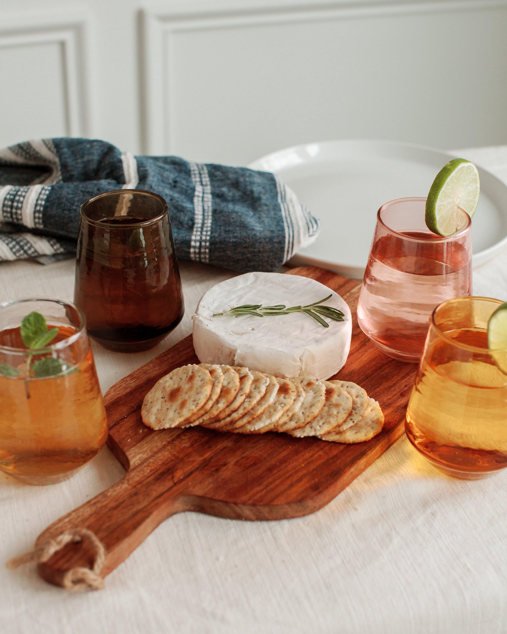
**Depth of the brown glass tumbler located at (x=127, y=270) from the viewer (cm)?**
63.2 centimetres

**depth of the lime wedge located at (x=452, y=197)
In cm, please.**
63.4 centimetres

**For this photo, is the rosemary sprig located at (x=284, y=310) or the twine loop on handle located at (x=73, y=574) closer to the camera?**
the twine loop on handle

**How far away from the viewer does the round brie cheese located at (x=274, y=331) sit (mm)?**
652 millimetres

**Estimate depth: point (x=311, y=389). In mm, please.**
619 millimetres

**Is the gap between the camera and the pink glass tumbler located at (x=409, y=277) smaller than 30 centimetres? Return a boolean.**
false

